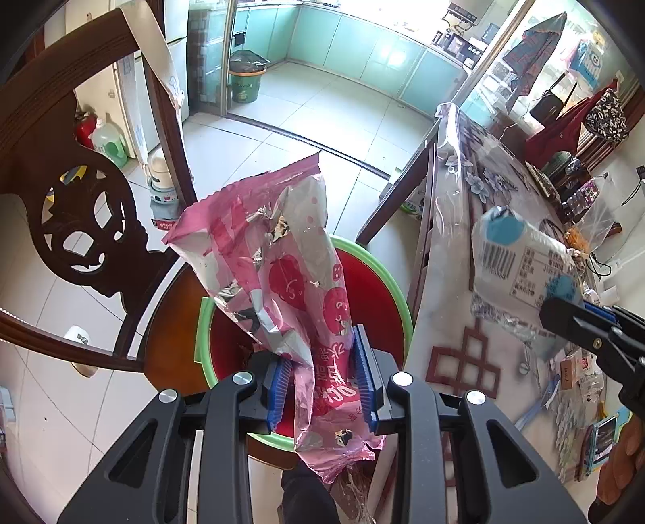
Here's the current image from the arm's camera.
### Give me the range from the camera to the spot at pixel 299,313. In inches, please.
About 3.8 inches

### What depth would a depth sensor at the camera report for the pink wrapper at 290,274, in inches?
About 3.7 inches

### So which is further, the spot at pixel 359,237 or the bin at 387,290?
The spot at pixel 359,237

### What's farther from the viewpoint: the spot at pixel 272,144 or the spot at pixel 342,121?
The spot at pixel 342,121

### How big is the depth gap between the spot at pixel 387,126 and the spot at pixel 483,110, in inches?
About 35.0 inches

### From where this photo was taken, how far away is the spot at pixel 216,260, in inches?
About 3.2 inches

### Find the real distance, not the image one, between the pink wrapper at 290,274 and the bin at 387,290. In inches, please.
About 8.8 inches

